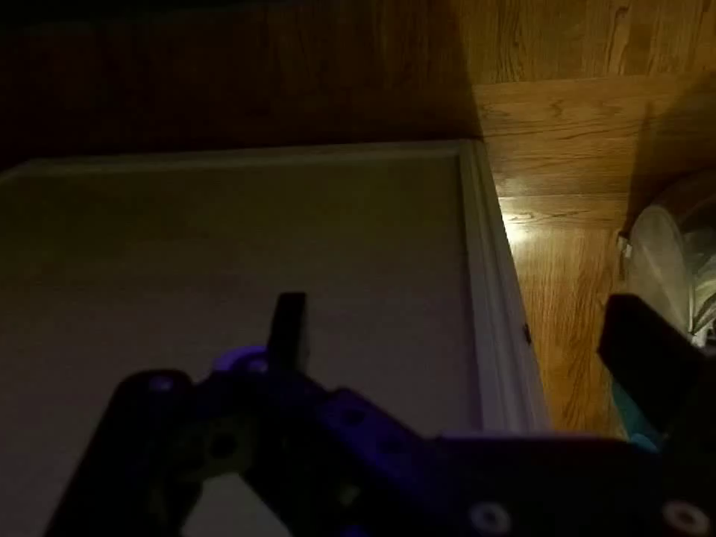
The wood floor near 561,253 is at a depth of 1.70 metres.
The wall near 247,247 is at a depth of 1.06 metres.
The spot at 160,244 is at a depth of 1.12 metres.
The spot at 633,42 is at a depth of 1.41 metres.
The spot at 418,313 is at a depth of 0.78 metres.
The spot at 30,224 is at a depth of 1.31 metres.
